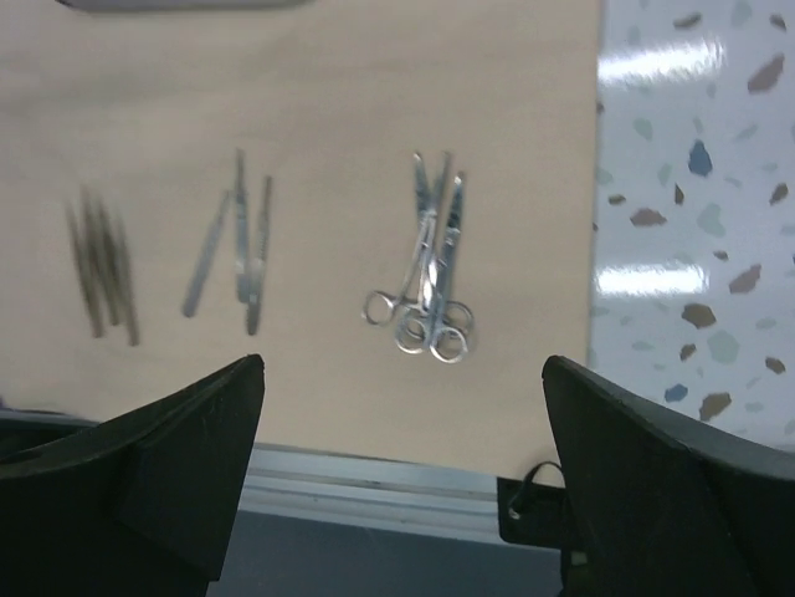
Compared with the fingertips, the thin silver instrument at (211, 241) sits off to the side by 16.3 cm left.
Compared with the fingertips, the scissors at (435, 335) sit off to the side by 2.2 cm right.
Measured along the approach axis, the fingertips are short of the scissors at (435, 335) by 13.9 cm.
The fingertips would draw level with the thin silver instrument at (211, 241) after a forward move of 22.0 cm.
